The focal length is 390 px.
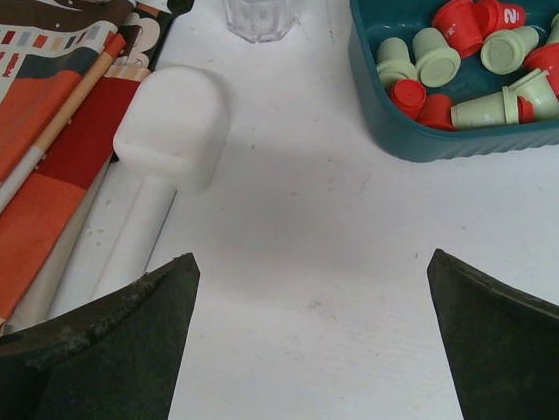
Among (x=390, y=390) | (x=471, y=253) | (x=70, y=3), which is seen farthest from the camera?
(x=70, y=3)

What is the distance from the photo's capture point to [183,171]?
0.268 metres

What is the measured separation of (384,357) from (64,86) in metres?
0.297

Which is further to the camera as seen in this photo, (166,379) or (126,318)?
(166,379)

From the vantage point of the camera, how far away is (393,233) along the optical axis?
0.962ft

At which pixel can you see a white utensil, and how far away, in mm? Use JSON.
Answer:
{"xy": [171, 139], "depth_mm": 265}

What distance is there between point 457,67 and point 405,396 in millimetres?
254

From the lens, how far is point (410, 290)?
28.0 cm

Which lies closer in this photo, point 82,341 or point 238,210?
point 82,341

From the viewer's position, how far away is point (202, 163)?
0.276 metres

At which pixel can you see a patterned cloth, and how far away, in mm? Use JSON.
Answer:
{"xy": [26, 134], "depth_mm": 269}

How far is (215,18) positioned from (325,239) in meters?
0.225

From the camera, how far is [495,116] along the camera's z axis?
268 millimetres

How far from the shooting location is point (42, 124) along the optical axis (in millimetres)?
274

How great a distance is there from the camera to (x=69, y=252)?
27.3 cm

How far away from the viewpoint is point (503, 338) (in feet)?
0.299

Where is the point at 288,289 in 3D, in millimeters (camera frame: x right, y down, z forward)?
(6, 56, 278)

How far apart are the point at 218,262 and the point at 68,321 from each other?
7.90 inches

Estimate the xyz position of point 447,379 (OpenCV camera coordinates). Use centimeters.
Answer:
(11.3, 11.4, 26.1)
